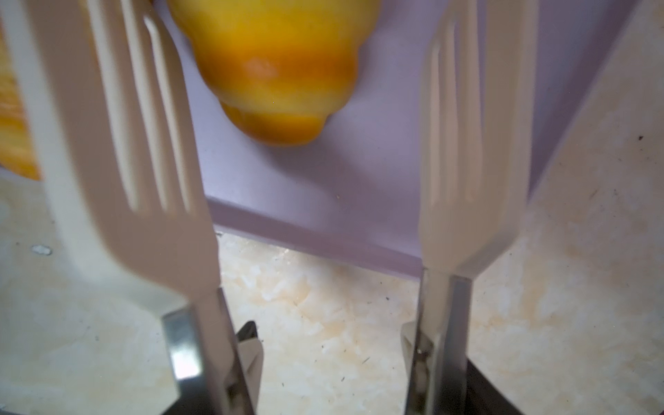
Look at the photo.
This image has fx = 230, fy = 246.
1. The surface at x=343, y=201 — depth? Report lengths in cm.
12.5 centimeters
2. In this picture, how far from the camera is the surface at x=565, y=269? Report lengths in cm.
17.2 centimeters
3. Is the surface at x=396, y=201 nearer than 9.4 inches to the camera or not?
Yes
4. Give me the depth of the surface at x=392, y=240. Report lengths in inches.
5.4 inches
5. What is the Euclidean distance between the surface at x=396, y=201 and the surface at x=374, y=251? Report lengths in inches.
1.2 inches
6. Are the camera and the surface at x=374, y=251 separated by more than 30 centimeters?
No
